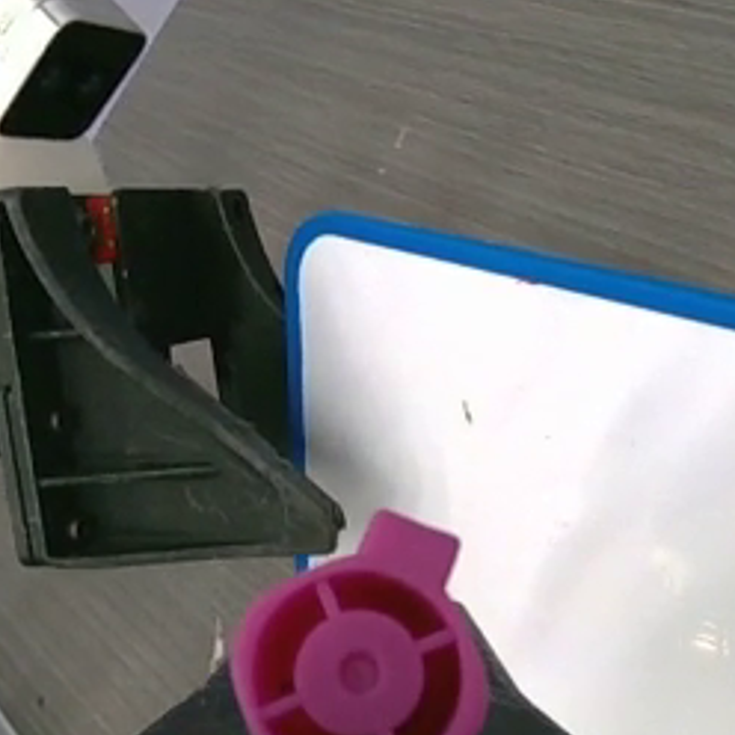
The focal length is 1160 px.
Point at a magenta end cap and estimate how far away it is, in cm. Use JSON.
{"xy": [360, 677], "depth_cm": 8.2}
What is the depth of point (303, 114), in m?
0.578
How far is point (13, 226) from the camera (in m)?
0.288
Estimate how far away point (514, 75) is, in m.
0.500
